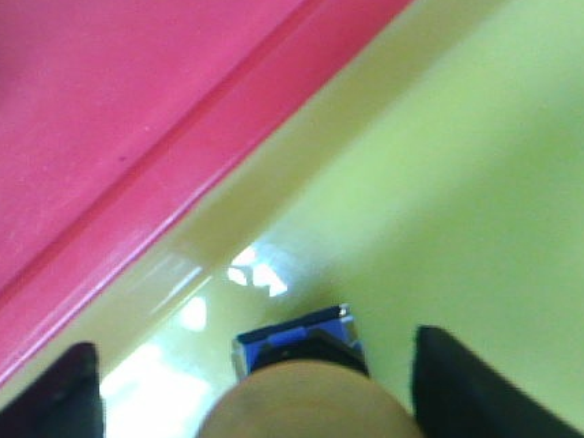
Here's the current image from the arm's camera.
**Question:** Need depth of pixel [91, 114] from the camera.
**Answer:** 18.1 cm

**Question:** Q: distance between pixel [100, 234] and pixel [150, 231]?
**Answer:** 1.2 cm

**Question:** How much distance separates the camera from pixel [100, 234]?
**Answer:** 15.3 cm

